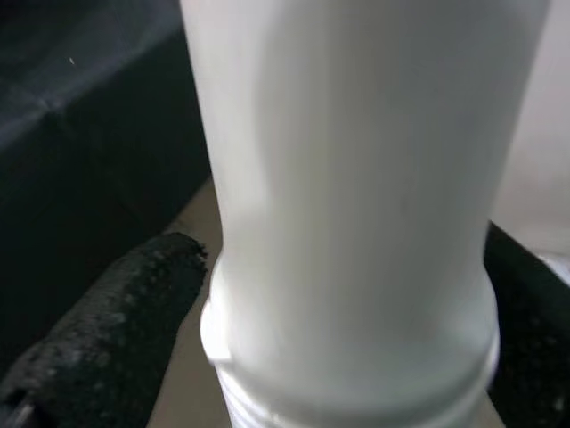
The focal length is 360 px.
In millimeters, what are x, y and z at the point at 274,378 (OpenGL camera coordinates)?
(-2, -27, -60)

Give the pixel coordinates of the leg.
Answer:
(357,196)

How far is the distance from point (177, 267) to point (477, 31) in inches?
2.82

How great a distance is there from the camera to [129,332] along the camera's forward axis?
0.204ft

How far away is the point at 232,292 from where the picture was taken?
0.065m

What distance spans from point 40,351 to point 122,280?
1.6 cm

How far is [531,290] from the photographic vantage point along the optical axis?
6.2cm

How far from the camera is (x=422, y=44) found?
0.050 metres

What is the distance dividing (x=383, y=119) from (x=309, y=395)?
44 millimetres

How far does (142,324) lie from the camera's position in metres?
0.065

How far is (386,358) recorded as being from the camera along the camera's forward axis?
0.058 m

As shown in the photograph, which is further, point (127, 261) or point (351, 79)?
point (127, 261)

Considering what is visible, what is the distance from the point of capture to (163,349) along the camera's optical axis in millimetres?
71

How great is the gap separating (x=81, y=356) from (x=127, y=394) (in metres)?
0.011

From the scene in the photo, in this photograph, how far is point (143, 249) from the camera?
0.078 meters

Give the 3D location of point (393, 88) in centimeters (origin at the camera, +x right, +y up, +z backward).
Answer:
(1.5, 1.7, -5.1)

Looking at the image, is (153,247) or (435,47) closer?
(435,47)

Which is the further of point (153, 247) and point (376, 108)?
point (153, 247)
